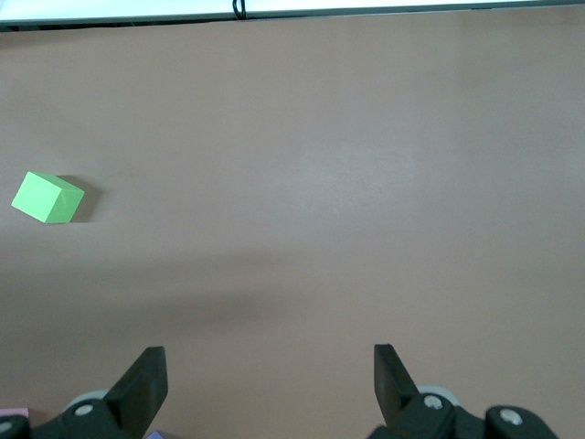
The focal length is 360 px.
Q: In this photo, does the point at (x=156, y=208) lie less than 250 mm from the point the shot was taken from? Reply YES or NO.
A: NO
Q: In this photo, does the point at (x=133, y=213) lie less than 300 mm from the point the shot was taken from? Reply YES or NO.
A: NO
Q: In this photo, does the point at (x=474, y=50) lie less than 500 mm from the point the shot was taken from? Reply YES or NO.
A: NO
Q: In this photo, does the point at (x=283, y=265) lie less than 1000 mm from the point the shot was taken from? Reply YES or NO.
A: YES
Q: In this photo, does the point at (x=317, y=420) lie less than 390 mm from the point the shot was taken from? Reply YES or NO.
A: NO
